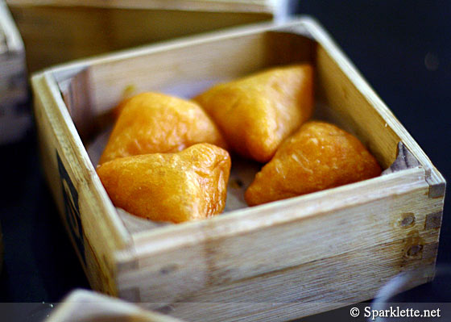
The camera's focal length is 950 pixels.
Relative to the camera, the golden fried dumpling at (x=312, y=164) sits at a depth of 45 cm.
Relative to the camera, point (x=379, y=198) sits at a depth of 41 cm.
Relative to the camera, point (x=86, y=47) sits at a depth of 56 cm.
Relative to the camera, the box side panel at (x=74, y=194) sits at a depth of 43 cm.
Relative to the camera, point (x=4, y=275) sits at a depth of 46 cm.
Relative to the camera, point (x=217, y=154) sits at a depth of 45 cm.
